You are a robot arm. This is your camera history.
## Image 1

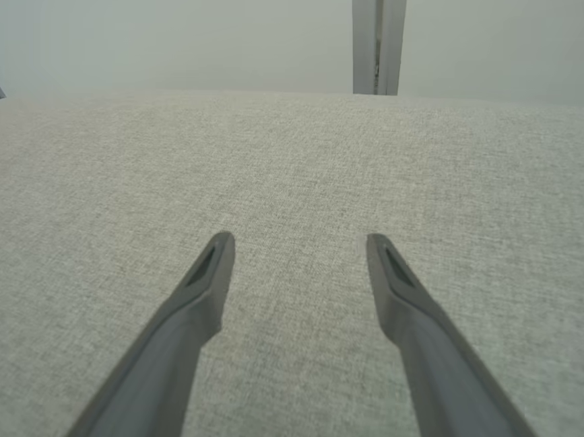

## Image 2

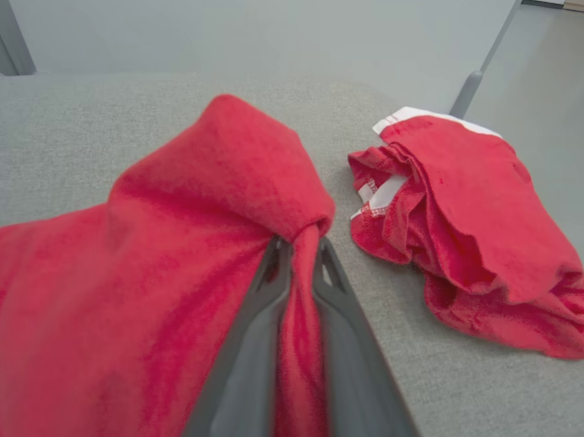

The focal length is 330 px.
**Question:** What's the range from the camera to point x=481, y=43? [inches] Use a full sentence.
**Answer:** By my estimate, point x=481, y=43 is 31.0in from the camera.

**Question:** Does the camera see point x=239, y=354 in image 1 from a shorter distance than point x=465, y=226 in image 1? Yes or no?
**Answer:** Yes

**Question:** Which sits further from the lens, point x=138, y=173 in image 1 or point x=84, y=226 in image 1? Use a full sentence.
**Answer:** Out of point x=84, y=226 in image 1 and point x=138, y=173 in image 1, the one further from the camera is point x=138, y=173 in image 1.

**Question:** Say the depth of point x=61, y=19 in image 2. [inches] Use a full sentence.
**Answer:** Looking through the camera, point x=61, y=19 in image 2 is about 20.9in away.

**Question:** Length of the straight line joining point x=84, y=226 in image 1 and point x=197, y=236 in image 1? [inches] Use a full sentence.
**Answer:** Measured point to point, point x=84, y=226 in image 1 and point x=197, y=236 in image 1 are 3.2in apart.

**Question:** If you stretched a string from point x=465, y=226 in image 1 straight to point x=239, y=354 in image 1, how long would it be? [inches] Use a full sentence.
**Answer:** The Euclidean distance from point x=465, y=226 in image 1 to point x=239, y=354 in image 1 measures 4.5in.

